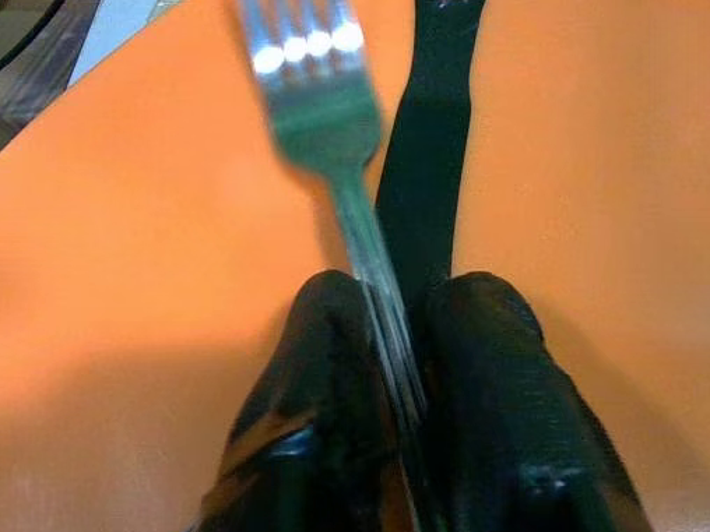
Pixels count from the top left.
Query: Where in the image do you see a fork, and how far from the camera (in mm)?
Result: (330, 137), 118 mm
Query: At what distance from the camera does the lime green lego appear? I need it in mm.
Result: lime green lego not found
